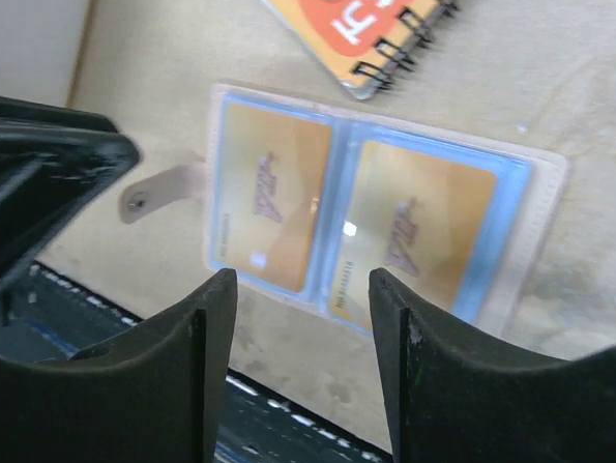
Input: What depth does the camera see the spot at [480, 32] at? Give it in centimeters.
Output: Approx. 14.7 centimetres
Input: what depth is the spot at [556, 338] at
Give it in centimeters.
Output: Approx. 16.4 centimetres
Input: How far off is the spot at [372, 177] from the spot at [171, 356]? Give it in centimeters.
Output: Approx. 12.4 centimetres
